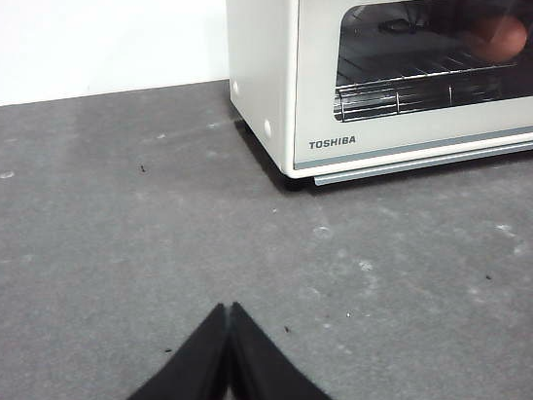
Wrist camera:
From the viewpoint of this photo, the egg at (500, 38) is 35.8 centimeters away.
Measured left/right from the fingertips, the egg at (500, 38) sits 21.8 centimeters to the right.
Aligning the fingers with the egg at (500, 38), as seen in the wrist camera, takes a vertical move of 7.5 centimeters up.
